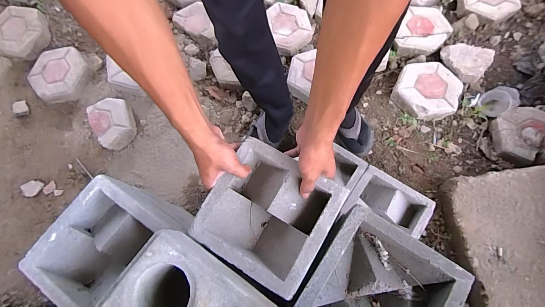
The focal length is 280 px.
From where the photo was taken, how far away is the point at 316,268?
17.04 inches

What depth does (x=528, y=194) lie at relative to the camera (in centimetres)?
73.7

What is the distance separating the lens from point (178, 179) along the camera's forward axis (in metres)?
0.922

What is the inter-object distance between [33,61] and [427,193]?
1.468 meters

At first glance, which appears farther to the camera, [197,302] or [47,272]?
[47,272]

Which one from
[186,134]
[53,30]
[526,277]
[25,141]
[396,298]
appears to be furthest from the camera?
[53,30]

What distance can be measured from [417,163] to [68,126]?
1.209 metres

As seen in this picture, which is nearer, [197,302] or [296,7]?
[197,302]

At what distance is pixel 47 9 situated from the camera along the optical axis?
115.1cm

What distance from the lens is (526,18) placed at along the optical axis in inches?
40.25

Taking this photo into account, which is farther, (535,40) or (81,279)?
(535,40)

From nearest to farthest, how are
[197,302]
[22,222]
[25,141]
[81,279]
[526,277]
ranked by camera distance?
[197,302]
[81,279]
[526,277]
[22,222]
[25,141]

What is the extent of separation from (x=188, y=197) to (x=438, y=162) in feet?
2.629

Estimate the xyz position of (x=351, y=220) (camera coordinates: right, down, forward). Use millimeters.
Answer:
(130, 111, 459)

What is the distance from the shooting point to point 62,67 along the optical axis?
103.5 cm

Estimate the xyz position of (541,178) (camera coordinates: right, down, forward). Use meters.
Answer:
(0.732, 0.069, 0.751)

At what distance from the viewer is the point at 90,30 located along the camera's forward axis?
0.299 metres

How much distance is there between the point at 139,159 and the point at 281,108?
20.34 inches

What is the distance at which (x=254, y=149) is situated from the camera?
49.6cm

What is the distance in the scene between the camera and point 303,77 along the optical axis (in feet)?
3.229

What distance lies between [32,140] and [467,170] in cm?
148.2

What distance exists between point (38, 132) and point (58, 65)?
0.253m

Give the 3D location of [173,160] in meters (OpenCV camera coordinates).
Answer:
(-0.330, 0.025, 0.945)
